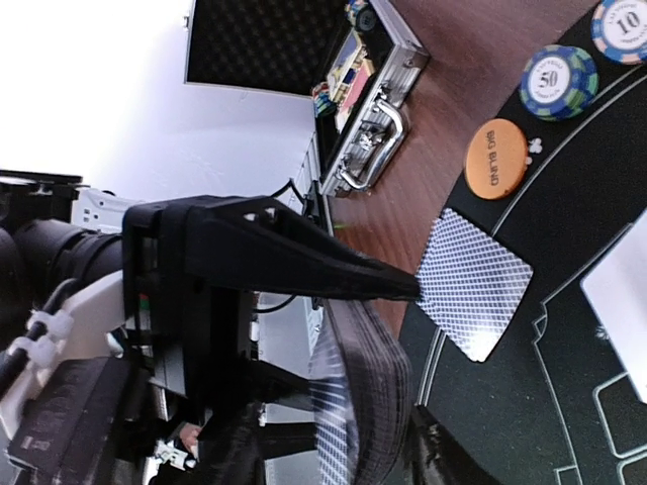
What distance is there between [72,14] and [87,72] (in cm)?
10.7

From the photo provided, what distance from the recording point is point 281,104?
0.554 m

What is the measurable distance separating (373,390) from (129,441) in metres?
0.059

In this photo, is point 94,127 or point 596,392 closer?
point 596,392

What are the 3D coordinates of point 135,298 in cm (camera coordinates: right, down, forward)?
(-6.6, 2.0, 10.4)

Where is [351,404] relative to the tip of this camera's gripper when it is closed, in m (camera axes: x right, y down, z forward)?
(0.004, -0.017, -0.020)

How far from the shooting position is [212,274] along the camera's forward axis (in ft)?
0.319

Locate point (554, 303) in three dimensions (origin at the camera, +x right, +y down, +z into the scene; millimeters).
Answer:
(106, 30, 135)

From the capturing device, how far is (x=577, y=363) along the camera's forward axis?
0.116 meters

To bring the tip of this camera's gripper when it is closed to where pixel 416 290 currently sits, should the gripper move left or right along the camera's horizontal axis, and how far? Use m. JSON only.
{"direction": "right", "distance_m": 0.027}

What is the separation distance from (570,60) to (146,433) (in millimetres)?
215

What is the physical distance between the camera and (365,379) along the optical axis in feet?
0.242

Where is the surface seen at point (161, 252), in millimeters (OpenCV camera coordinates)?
(-52, 4, 98)

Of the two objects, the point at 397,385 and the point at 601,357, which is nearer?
the point at 397,385

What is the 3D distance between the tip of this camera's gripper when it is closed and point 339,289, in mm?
41

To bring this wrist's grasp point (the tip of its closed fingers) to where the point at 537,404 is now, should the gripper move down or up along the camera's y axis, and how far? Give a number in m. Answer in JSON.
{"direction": "down", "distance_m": 0.025}

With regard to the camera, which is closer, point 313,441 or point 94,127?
point 313,441

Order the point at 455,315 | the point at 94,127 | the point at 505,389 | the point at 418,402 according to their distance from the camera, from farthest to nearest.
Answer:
the point at 94,127 > the point at 418,402 > the point at 455,315 > the point at 505,389

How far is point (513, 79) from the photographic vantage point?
0.564ft

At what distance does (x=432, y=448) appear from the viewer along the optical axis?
0.236ft

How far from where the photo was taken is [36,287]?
12.0cm

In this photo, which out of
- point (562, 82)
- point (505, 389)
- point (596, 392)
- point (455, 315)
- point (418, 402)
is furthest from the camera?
point (418, 402)

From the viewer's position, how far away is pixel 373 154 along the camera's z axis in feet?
1.082

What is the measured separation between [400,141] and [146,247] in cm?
24.8

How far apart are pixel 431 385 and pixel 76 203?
43.4 cm

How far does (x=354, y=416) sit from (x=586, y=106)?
163mm

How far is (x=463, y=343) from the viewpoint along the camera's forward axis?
7.45 inches
